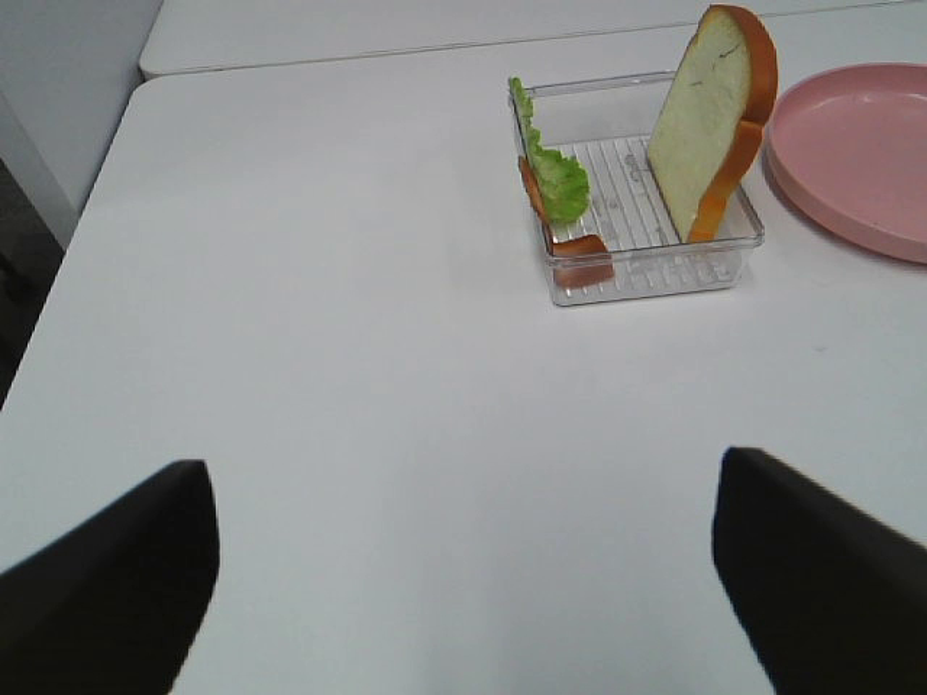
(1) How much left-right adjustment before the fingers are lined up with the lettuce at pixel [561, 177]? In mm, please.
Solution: 75 right
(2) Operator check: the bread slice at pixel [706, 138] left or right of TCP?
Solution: right
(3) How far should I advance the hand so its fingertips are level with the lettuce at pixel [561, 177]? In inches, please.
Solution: 15.4
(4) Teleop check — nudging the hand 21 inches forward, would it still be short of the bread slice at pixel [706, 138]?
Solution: No.
